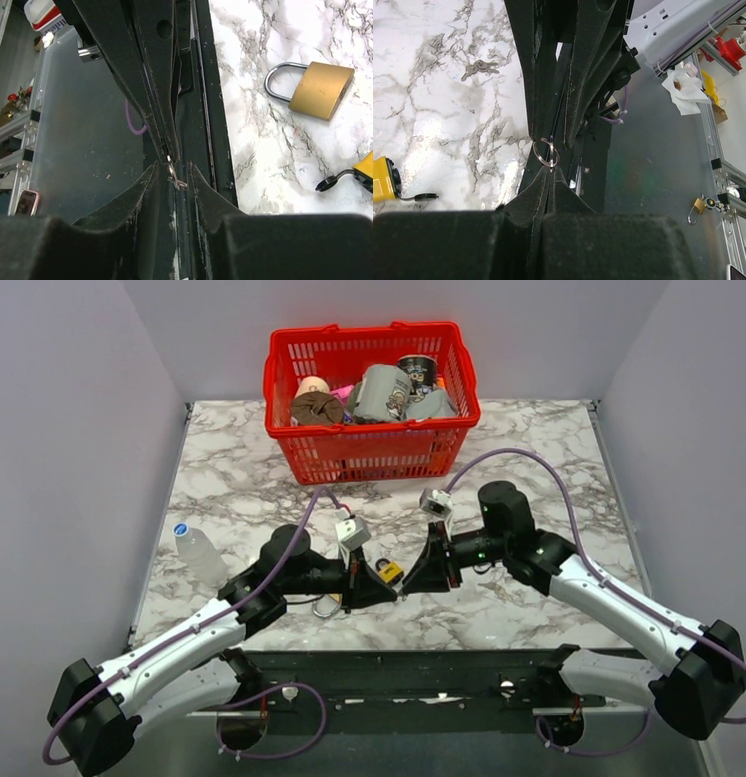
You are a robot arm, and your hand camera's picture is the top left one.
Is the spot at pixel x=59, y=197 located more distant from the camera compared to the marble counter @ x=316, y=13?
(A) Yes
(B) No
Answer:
(A)
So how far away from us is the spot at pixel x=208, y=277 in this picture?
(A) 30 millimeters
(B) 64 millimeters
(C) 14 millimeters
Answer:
(B)
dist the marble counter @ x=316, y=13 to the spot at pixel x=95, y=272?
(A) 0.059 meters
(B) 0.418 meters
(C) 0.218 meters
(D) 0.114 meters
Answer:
(B)
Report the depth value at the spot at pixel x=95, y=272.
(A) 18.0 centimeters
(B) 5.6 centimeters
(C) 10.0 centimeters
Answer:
(B)
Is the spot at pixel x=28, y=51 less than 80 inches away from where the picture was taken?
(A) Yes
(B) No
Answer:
(B)
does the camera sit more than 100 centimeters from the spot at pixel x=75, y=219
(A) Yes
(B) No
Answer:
(B)
